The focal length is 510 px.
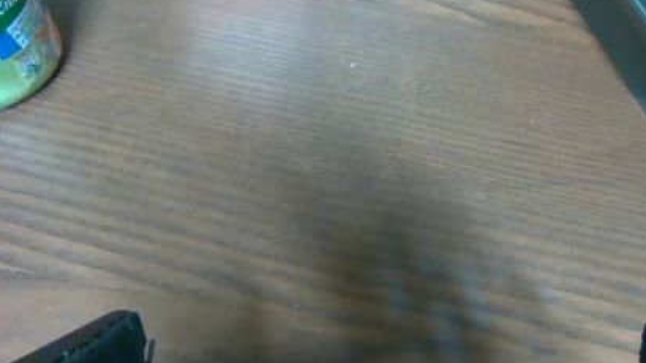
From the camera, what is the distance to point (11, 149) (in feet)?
0.756

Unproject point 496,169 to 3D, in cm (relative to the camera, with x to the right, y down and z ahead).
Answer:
(8.1, -0.5, 23.2)

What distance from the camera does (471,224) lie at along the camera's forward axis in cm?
21.7

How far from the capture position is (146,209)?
218 mm

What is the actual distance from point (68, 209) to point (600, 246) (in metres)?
0.222

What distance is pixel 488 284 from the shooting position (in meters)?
0.204

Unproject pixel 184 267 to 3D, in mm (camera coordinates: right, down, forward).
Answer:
(-52, 33, 206)

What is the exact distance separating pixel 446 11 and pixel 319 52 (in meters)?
0.082

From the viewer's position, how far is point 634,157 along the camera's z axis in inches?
9.35

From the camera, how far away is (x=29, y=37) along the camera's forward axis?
0.226m

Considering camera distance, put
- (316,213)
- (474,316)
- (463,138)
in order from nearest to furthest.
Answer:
(474,316) → (316,213) → (463,138)

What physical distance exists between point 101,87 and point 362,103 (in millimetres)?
120

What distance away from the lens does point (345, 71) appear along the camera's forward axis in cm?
25.9

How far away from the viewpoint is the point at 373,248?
8.29 inches

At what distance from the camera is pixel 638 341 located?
0.192 metres

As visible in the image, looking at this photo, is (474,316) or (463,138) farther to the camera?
(463,138)

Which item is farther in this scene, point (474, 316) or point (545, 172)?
point (545, 172)

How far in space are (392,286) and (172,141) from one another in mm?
114

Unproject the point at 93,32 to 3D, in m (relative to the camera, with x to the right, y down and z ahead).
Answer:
(-0.112, -0.074, 0.266)

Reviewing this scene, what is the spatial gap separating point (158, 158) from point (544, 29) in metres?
0.219

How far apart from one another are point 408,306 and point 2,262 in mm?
151

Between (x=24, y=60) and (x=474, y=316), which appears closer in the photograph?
(x=474, y=316)

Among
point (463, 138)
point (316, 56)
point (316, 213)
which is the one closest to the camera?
point (316, 213)
